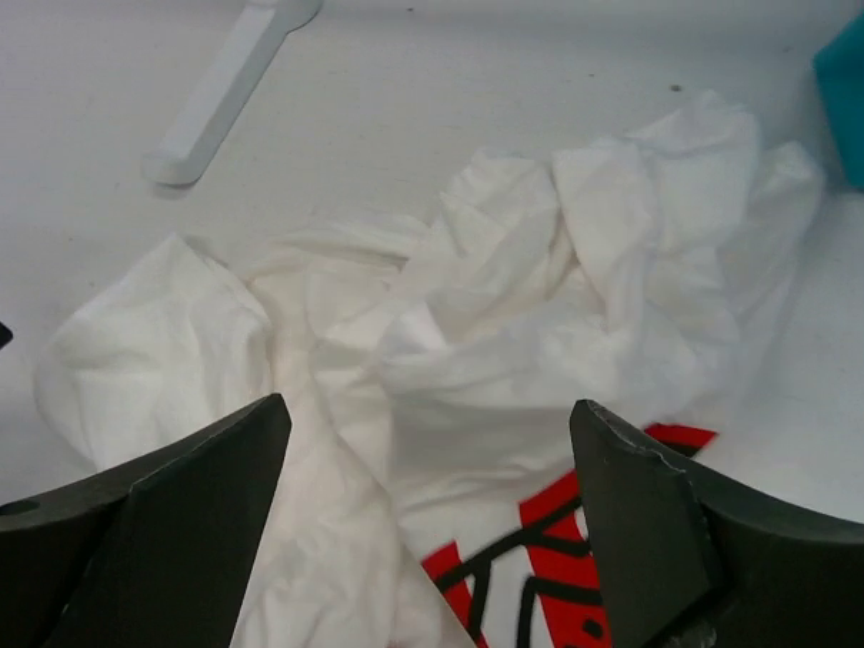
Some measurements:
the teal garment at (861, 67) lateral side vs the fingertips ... right
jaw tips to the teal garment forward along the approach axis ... 21.7 centimetres
